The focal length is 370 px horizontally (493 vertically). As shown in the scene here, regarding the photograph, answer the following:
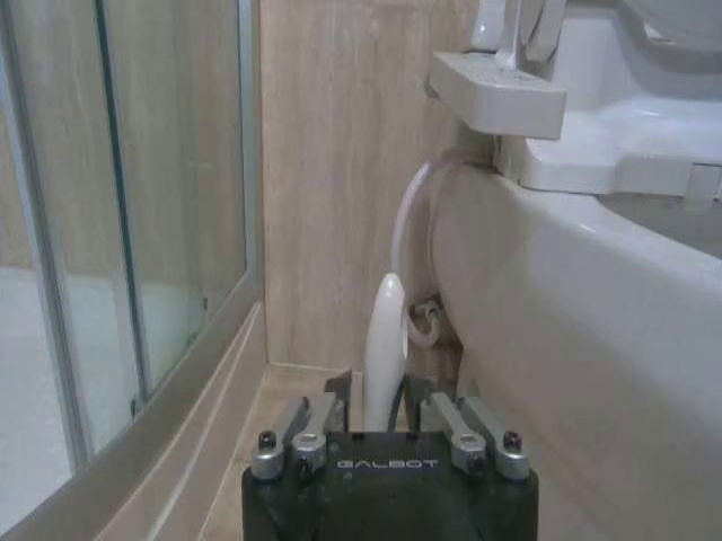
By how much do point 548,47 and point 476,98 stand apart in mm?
198

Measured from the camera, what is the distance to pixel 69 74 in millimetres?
331

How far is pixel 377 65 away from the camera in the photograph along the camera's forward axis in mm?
658

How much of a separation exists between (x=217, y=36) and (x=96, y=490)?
1.674 ft

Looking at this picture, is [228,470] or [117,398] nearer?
[117,398]

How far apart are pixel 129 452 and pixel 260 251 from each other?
357 millimetres

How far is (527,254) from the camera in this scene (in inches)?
13.08

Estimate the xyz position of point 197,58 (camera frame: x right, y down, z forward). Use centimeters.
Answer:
(-25.4, -24.8, 56.4)

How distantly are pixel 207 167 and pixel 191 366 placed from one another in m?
0.25

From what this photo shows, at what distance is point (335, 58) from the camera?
661 mm

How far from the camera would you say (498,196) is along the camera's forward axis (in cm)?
39.8

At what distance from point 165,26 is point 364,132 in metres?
0.33

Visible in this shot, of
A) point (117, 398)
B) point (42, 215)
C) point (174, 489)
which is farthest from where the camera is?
point (174, 489)

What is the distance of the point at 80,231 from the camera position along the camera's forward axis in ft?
1.19

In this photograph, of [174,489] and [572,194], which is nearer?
[572,194]

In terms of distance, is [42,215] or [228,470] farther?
[228,470]

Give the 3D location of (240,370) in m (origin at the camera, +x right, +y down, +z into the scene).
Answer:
(-0.234, 0.140, 0.702)

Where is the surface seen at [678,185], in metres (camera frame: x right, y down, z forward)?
(0.335, -0.069, 0.384)

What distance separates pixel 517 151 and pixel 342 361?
478 mm

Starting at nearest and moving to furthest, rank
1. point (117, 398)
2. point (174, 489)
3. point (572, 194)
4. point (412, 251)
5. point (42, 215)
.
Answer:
1. point (42, 215)
2. point (572, 194)
3. point (117, 398)
4. point (174, 489)
5. point (412, 251)

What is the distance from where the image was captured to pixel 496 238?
0.39 metres

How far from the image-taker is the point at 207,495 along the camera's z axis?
55.0 centimetres

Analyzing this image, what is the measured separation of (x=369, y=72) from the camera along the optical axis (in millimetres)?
660
